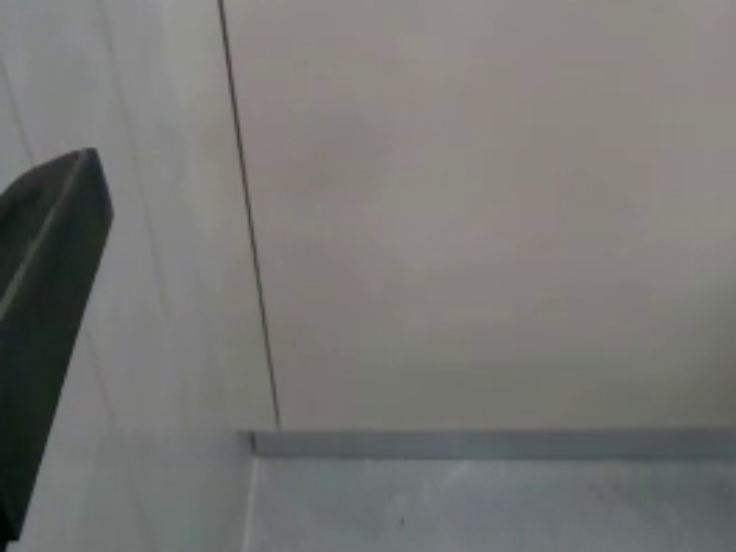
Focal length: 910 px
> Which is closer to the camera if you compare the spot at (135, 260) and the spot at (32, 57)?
the spot at (32, 57)
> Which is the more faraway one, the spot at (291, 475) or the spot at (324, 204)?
the spot at (291, 475)
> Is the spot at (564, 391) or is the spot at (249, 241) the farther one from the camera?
the spot at (564, 391)
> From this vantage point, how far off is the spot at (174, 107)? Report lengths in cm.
51.4 centimeters
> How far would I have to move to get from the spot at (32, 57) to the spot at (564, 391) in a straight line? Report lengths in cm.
50.7 centimeters
